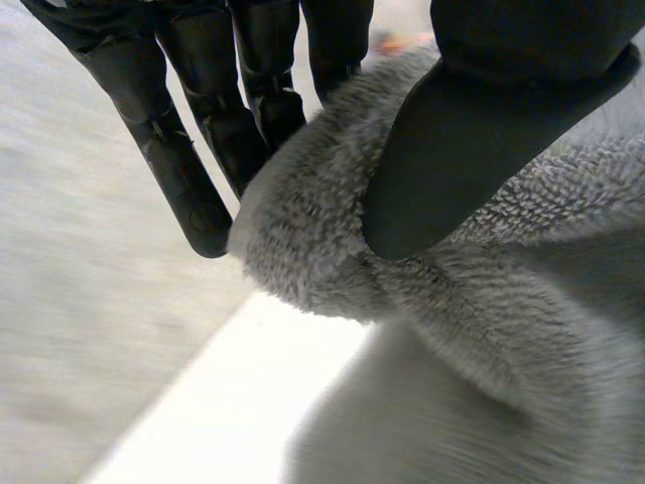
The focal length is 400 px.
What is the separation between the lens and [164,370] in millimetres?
583

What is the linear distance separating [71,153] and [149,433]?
419 millimetres

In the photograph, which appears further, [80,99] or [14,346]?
[80,99]

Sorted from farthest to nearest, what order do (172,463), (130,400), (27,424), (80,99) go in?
(80,99) > (130,400) > (27,424) > (172,463)

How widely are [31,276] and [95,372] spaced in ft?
0.487

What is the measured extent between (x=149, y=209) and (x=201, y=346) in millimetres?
241

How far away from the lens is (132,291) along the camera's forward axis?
1.930 feet

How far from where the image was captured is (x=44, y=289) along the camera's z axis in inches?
20.10

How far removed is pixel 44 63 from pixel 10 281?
0.352 meters

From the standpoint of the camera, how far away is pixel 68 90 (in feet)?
2.030

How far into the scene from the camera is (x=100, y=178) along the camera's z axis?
1.998 ft

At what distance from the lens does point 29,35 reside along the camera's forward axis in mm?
600

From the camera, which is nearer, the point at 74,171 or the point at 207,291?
the point at 74,171

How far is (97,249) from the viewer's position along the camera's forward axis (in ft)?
1.879

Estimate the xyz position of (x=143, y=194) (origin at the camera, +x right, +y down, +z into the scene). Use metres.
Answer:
(-0.298, -0.085, 0.652)

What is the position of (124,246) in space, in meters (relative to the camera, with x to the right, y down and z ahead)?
(-0.304, 0.002, 0.603)

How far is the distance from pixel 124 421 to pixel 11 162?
1.253ft

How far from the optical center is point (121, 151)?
64.9cm

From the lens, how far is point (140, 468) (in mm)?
401

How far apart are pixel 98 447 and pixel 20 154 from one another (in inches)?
15.99

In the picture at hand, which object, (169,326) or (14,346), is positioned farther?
(169,326)

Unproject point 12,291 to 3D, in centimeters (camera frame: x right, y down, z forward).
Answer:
(-38.6, 5.8, 48.6)

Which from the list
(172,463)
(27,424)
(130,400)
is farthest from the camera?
(130,400)
